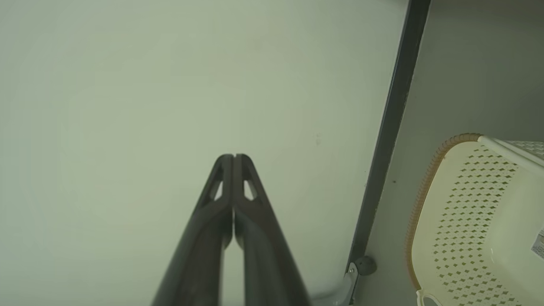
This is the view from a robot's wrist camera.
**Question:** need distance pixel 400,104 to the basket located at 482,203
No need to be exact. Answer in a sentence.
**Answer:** A string stretched from pixel 400,104 to the basket located at 482,203 would measure 30 cm.

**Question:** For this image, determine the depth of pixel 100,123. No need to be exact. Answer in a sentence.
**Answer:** Seen from the camera, pixel 100,123 lies at a depth of 57 cm.

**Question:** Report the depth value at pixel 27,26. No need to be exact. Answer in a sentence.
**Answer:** From the viewpoint of this photo, pixel 27,26 is 46 cm away.

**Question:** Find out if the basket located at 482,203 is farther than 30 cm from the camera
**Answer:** Yes.

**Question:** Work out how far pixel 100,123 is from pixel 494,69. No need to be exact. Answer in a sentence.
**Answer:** Between pixel 100,123 and pixel 494,69, the distance is 73 cm.

